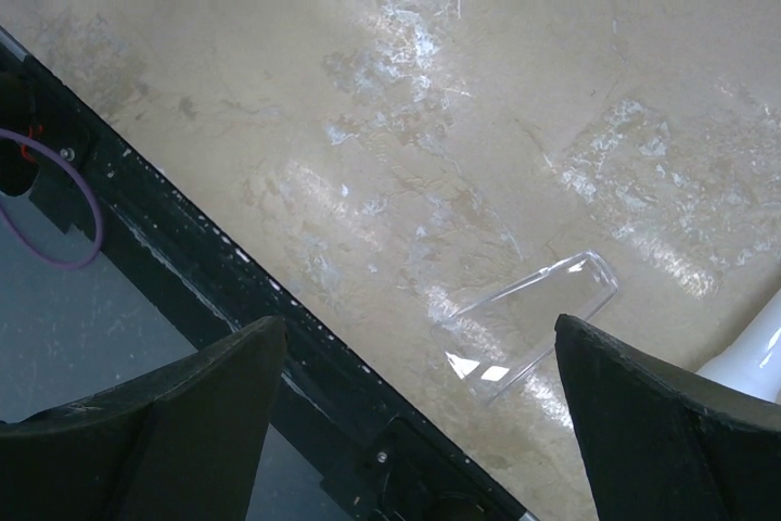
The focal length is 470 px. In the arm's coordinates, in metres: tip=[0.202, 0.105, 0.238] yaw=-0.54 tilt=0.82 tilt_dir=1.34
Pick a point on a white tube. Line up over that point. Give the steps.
White tube: at (753, 368)
Where the gripper would land: (511, 289)
Error right in the picture ≈ 0.156 m
Error up in the picture ≈ -0.043 m
Picture right, in the arm's axes = (cos(yaw), sin(yaw)) = (cos(-0.54), sin(-0.54)) = (0.858, -0.514)
Picture up, in the arm's axes = (-sin(yaw), cos(yaw)) = (0.514, 0.858)
Move = error right · picture right + error up · picture up = 0.156 · (0.858, -0.514) + (-0.043) · (0.514, 0.858) = (0.112, -0.117) m
Target = tip + move = (0.202, 0.105) + (0.112, -0.117) = (0.314, -0.012) m
Length of the move = √(0.112² + (-0.117)²) = 0.162 m
Lined up to begin with (within 0.02 m)? 0.162 ≥ 0.02, so no
